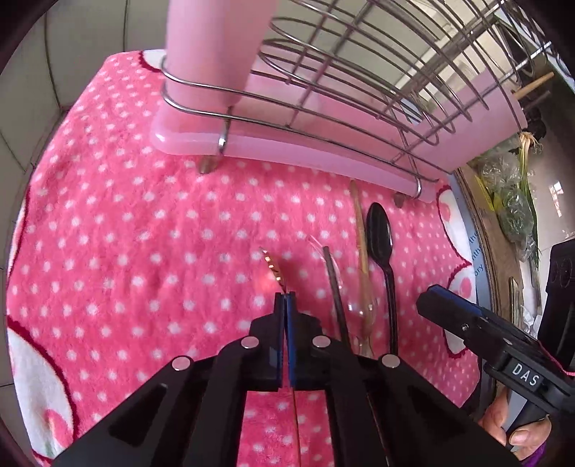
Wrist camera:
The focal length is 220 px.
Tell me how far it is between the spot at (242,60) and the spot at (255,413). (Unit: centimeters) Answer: 20.1
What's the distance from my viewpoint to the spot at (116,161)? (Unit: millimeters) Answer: 115
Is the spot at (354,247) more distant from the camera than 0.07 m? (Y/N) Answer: Y
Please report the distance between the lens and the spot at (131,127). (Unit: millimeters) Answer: 125
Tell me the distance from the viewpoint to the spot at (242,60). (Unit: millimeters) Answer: 86
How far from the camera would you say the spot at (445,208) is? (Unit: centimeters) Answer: 25.5
